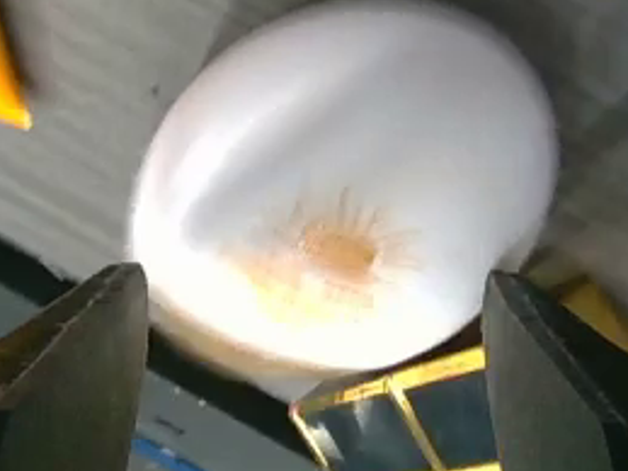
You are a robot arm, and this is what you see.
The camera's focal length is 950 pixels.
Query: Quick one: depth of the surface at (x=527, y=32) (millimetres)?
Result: Maybe 127mm.
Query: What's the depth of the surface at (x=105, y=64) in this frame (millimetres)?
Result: It's about 171mm away.
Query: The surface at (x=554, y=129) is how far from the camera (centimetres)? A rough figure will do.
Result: About 14cm from the camera.
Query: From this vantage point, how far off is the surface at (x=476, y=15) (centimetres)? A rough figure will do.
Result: Depth: 13cm.
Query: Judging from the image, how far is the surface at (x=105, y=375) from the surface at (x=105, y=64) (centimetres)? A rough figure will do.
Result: It's about 7cm.
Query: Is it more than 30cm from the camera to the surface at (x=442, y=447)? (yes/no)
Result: No.
